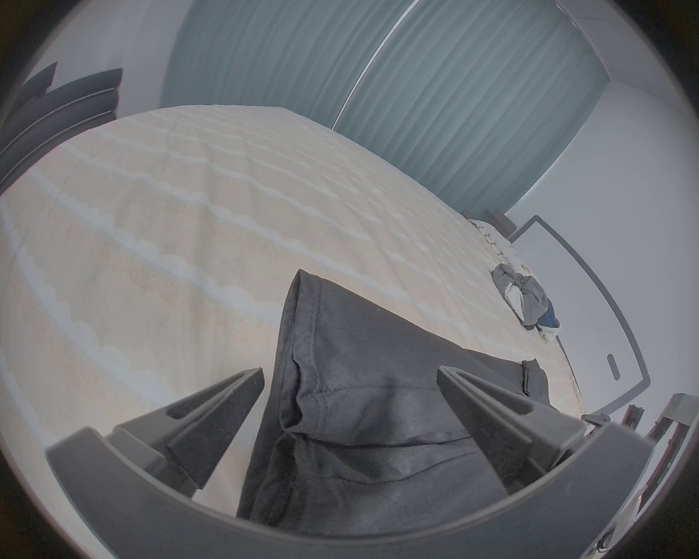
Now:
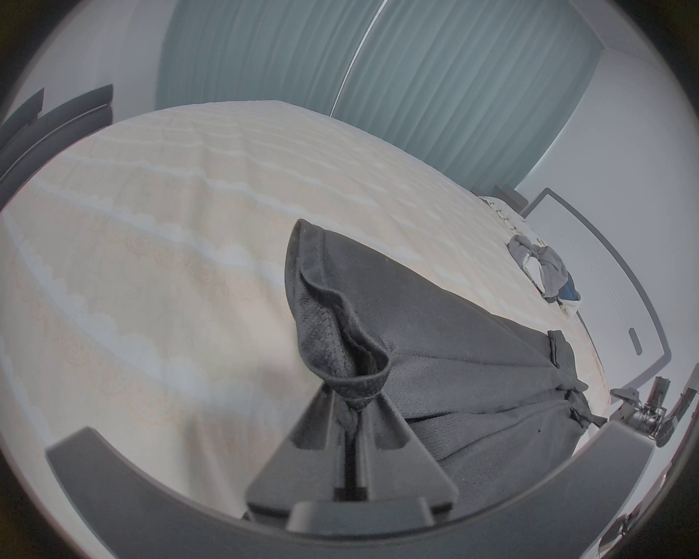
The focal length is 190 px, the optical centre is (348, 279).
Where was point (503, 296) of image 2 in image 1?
[481, 329]
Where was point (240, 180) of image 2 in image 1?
[242, 209]
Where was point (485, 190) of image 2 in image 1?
[475, 213]
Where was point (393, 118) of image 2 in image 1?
[394, 136]
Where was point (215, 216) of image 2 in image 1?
[219, 251]
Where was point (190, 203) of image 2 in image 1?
[194, 234]
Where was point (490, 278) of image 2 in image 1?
[470, 311]
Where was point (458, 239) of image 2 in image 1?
[444, 271]
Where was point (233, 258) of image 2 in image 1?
[237, 299]
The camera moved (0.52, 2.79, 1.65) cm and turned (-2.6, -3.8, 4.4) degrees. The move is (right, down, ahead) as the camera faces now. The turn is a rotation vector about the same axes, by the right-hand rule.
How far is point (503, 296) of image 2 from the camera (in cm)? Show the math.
Same point in image 1: (481, 329)
Lens distortion: too large to triangulate
Estimated depth: about 25.3 cm
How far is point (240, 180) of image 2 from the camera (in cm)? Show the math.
Same point in image 1: (242, 209)
Lens distortion: too large to triangulate
Estimated depth: about 16.4 cm
